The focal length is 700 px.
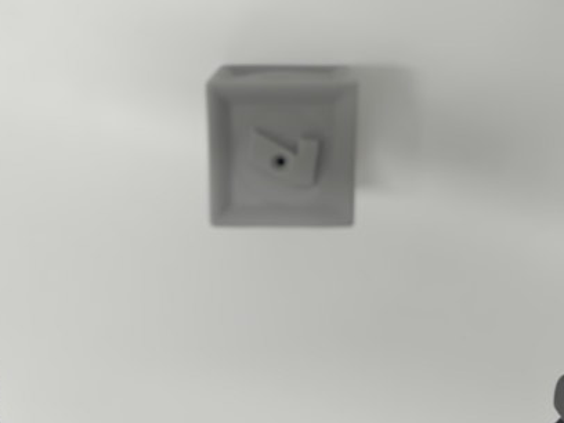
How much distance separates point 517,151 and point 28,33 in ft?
0.709

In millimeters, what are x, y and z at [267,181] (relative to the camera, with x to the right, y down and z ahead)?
(-5, -11, 259)

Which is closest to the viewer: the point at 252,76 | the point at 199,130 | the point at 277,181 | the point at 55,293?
the point at 277,181

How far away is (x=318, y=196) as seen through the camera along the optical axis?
10.28 inches

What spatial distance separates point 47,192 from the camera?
0.316m

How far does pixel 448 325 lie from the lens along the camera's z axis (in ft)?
1.089

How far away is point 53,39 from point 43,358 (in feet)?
0.496

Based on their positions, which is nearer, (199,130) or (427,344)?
(199,130)

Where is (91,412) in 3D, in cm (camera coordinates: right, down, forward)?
(-9.4, 9.9, 34.9)

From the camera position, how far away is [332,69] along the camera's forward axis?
0.298 meters

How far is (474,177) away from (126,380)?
191 mm

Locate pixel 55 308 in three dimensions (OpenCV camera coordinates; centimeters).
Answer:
(-10.7, 4.6, 33.3)

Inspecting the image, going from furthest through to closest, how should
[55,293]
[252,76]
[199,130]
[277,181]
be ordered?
[55,293]
[199,130]
[252,76]
[277,181]

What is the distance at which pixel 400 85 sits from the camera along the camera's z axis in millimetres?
300

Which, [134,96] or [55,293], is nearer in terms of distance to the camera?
[134,96]

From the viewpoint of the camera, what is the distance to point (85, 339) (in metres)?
0.337

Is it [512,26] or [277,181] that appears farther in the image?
[512,26]

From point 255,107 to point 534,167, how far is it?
136mm

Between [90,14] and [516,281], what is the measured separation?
223mm

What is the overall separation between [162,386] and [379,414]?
0.107 meters

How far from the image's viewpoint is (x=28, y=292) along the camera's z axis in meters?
0.330

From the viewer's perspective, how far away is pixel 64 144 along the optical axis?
31.0 centimetres

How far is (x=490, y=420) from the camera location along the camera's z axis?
34.6cm
